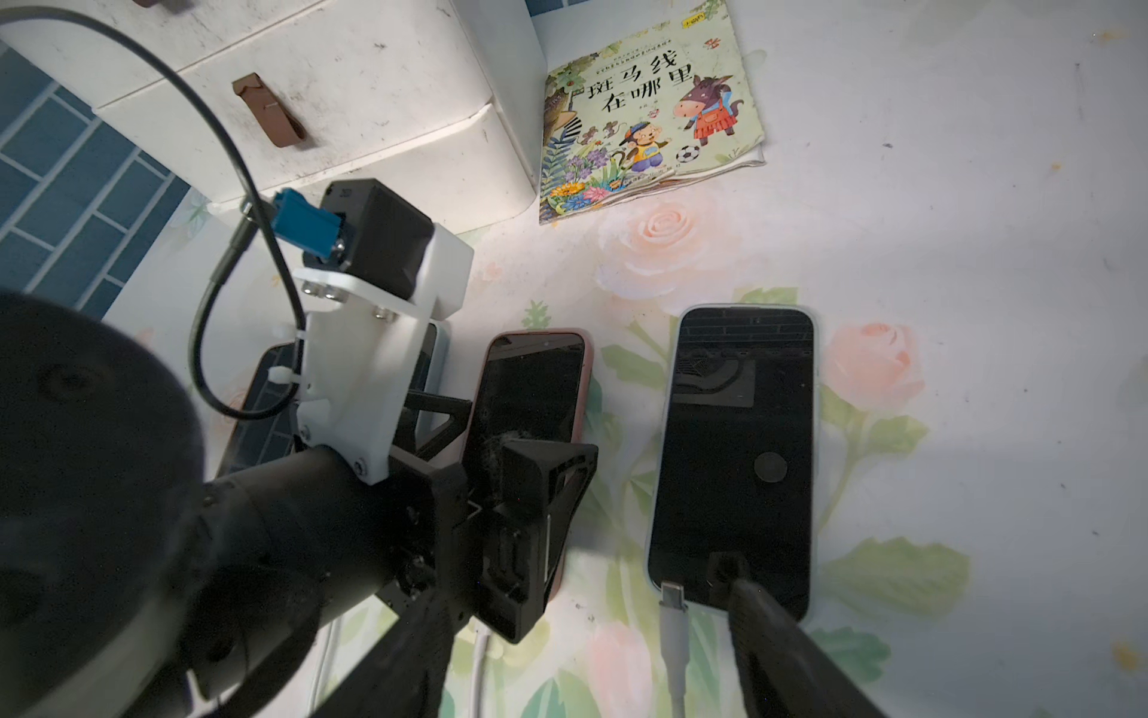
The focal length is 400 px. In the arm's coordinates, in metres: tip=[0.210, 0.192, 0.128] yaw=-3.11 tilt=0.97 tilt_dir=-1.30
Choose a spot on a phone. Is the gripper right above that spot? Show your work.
Phone: pixel (735, 469)
Where the gripper would land: (660, 597)
Offset right in the image ≈ 0.043 m
Offset up in the image ≈ 0.054 m
Image right, in the arm's axes = (cos(yaw), sin(yaw)) = (cos(-3.11), sin(-3.11)) = (-1.000, -0.032)
Image up, in the arm's axes = (-sin(yaw), cos(yaw)) = (0.032, -1.000)
Move = offset right × image right + offset up × image up = 0.043 × (-1.000, -0.032) + 0.054 × (0.032, -1.000) = (-0.041, -0.055) m
Target = tip + move = (0.210, 0.192) + (-0.041, -0.055) = (0.169, 0.137) m
Length of the move = √((-0.041)² + (-0.055)²) = 0.069 m
Lined up (within 0.02 m)? 0.069 ≥ 0.02, so no
